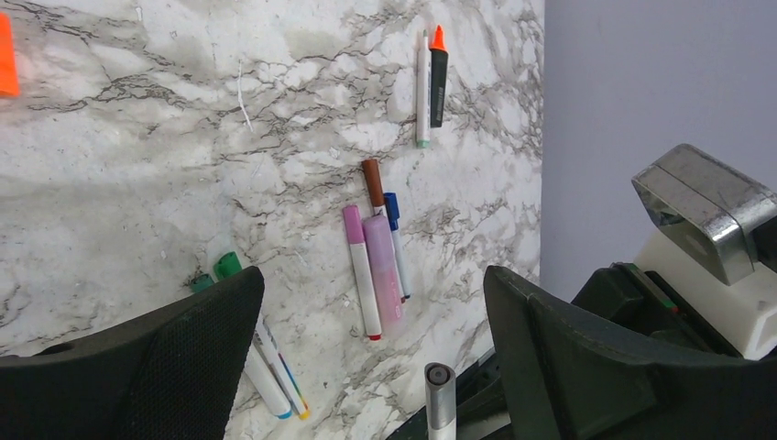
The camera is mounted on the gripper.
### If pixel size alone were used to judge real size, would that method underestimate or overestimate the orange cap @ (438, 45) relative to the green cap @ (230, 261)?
Underestimate

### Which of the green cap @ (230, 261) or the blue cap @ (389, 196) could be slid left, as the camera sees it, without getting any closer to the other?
The green cap

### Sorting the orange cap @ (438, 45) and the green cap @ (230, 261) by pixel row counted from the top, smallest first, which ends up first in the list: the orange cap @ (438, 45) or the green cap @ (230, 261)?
The orange cap

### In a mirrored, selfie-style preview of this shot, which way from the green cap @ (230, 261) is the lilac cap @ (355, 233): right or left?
Left

